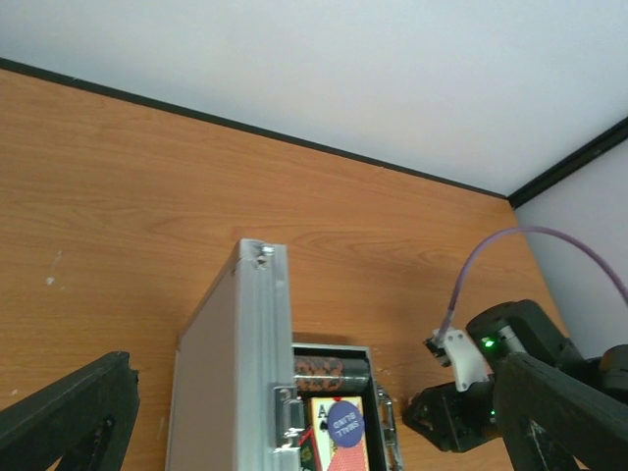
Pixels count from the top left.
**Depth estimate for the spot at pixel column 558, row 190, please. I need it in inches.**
35.0 in

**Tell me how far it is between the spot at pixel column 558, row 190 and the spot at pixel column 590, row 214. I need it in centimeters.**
9.4 cm

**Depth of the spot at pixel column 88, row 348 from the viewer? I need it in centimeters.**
37.8 cm

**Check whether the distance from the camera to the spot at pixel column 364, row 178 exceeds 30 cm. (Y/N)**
Y

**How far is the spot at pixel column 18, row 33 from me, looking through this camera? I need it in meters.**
0.473 m

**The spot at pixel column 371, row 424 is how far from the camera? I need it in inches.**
17.3 in

